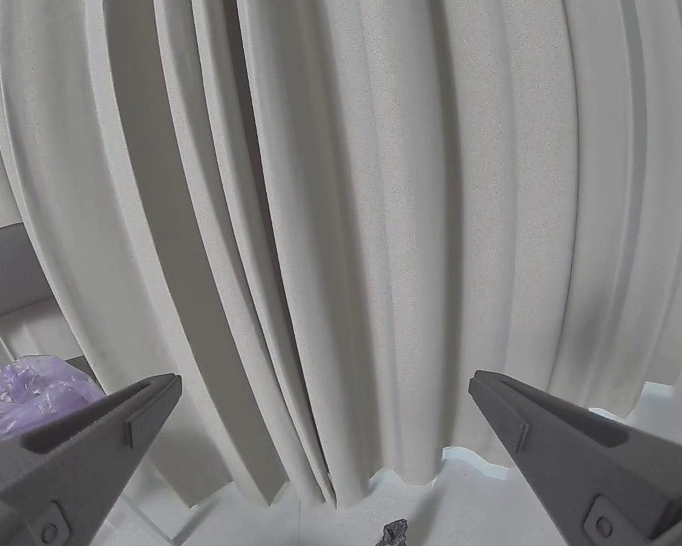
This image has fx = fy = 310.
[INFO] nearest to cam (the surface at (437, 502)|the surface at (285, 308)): the surface at (285, 308)
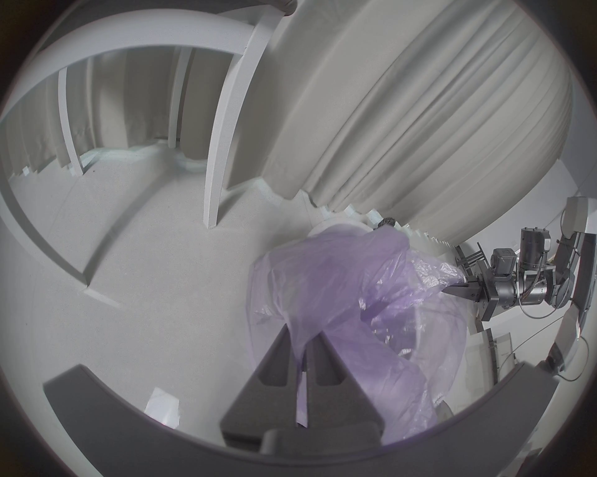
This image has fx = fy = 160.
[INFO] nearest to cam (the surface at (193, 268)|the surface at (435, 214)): the surface at (193, 268)
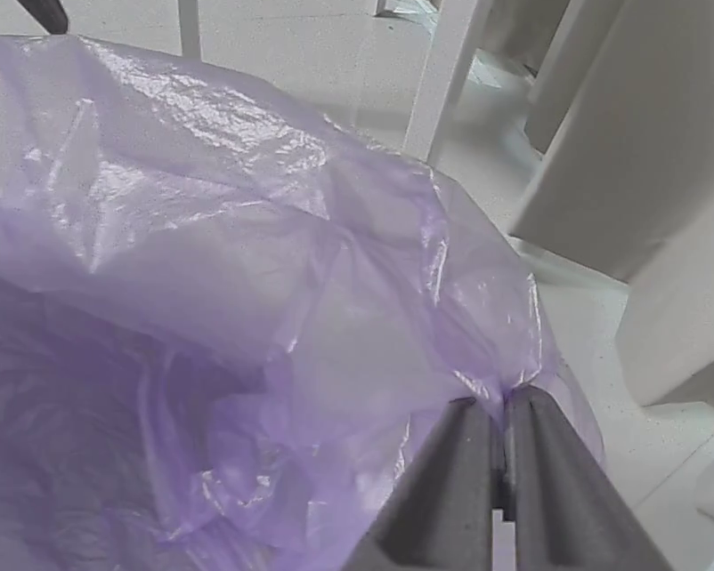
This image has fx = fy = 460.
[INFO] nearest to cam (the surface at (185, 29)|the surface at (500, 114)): the surface at (185, 29)
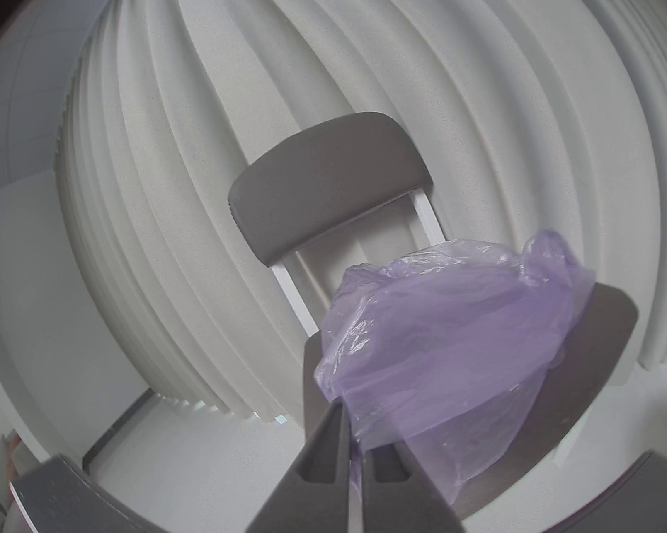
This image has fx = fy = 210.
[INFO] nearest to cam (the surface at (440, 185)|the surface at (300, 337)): the surface at (440, 185)
